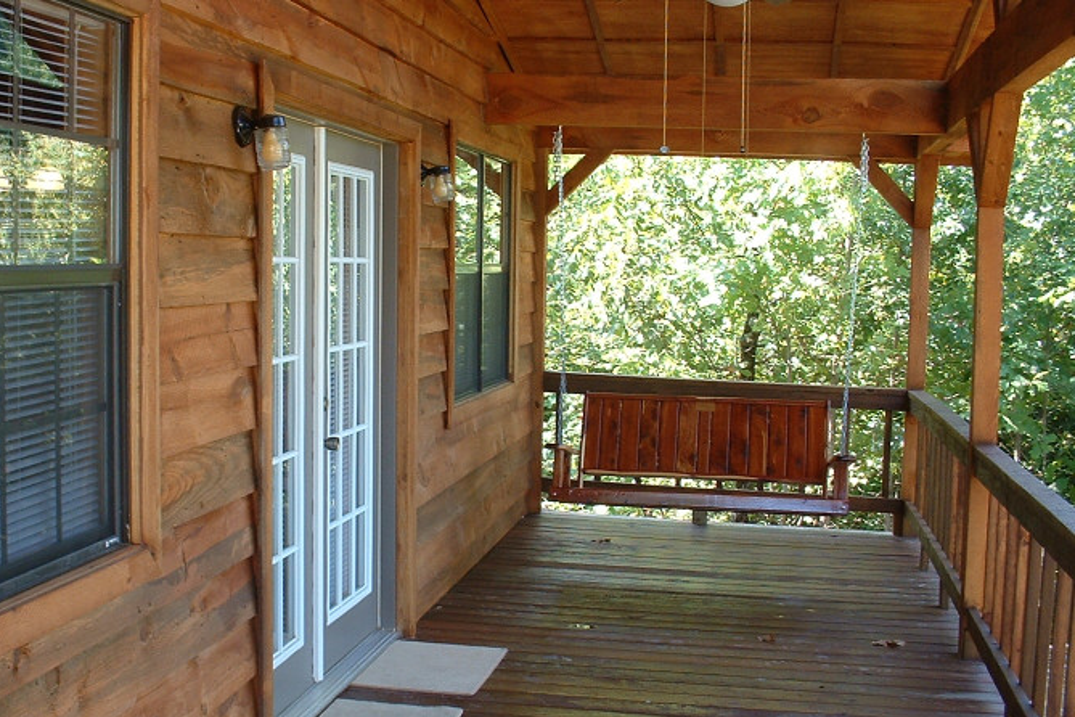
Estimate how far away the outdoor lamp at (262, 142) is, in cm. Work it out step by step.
Endpoints: (261, 112), (261, 170)
Real size: about 16.0 cm
Size in the image = 170 - 112 = 58 px
Focal length: about 1380 px
Distance = focal length * real size / size in the image = 1380 * 16.0 / 58 = 380.7 cm
